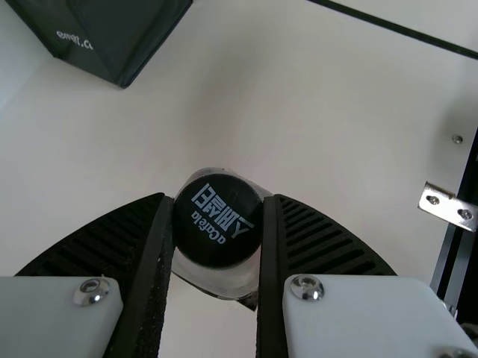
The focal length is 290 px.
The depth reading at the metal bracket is 36.0cm.
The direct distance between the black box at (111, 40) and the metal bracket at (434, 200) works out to 45.1cm.
